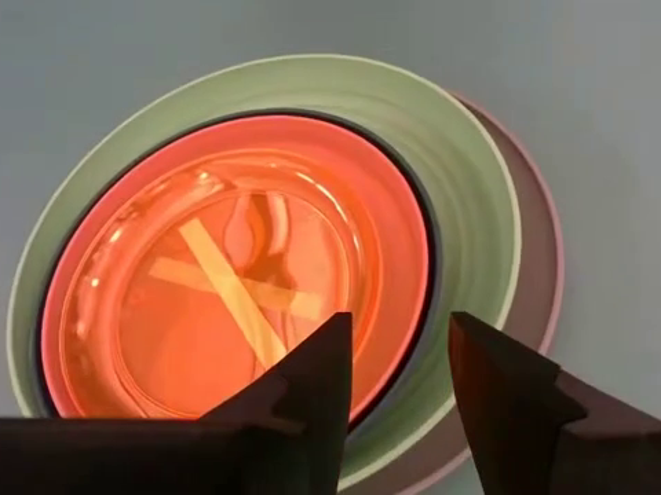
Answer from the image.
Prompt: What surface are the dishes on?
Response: They are on a plain, smooth grey surface.

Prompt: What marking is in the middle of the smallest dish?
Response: a pale crossed-strip X shape

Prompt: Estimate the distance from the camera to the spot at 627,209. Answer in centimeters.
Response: Close to 22.0cm.

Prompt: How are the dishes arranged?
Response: stacked on top of each other

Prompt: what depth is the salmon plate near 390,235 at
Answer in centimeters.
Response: Roughly 20.6cm.

